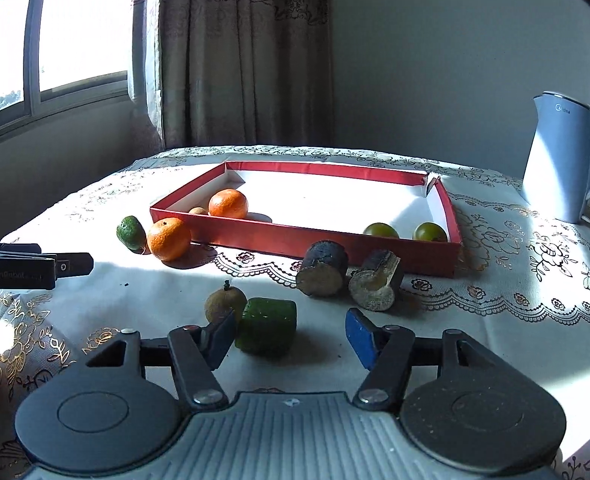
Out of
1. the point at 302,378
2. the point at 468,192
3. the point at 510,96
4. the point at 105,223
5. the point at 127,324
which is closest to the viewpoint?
the point at 302,378

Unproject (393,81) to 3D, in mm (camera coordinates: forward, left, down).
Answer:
(1072, -442, -715)

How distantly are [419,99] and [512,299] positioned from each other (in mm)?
1152

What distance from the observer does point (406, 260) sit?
0.22 m

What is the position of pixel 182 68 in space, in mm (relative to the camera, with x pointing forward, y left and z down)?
(688, 336, -519)

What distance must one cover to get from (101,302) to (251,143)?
2.901ft

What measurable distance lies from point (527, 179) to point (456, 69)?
33.11 inches

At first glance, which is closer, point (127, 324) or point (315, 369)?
point (315, 369)

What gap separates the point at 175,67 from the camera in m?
0.67

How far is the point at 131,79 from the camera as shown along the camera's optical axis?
691 mm

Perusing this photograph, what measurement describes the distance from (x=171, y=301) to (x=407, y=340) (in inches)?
7.11

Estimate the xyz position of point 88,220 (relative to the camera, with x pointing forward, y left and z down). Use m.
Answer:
(0.342, 0.309, -0.031)

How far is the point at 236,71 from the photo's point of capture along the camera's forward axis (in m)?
0.83

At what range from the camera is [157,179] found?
0.48 meters

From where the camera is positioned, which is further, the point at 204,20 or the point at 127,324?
the point at 204,20

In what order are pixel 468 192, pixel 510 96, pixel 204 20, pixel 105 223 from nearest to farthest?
pixel 105 223
pixel 468 192
pixel 204 20
pixel 510 96

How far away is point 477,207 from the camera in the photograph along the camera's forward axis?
35.8cm

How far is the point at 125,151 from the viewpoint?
800mm

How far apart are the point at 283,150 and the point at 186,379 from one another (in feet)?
2.04

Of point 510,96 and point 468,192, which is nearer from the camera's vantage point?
point 468,192

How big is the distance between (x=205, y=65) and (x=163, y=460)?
918 mm

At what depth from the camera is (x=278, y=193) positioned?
0.39 meters

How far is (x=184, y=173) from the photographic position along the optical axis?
0.50 m
